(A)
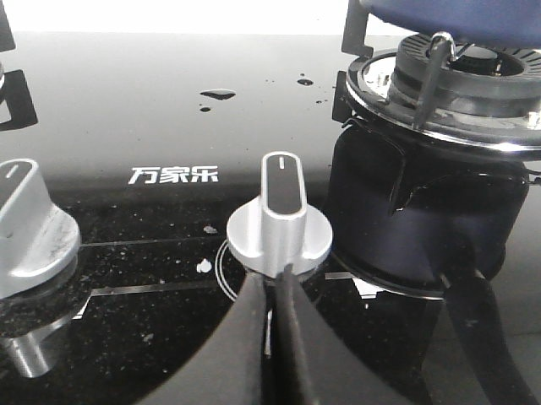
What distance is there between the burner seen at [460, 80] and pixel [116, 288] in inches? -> I get 9.2 inches.
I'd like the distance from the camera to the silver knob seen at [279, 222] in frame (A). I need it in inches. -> It's 5.5 inches away.
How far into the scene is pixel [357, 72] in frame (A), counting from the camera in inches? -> The camera is 13.4 inches from pixel [357, 72] in frame (A).
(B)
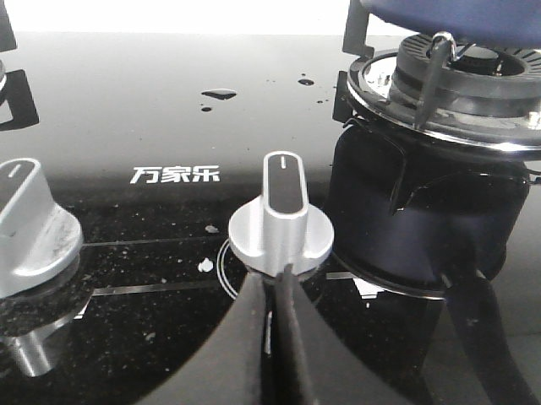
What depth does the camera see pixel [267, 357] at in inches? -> Close to 4.5 inches.
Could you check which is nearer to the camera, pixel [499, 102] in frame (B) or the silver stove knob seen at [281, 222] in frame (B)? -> The closer one is the silver stove knob seen at [281, 222] in frame (B).
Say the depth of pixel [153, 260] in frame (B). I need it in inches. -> About 7.0 inches from the camera.
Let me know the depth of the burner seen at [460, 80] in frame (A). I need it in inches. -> I'd estimate 10.4 inches.
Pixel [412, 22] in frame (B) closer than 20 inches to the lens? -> yes
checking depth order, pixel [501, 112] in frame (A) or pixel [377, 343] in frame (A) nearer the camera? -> That would be pixel [377, 343] in frame (A).
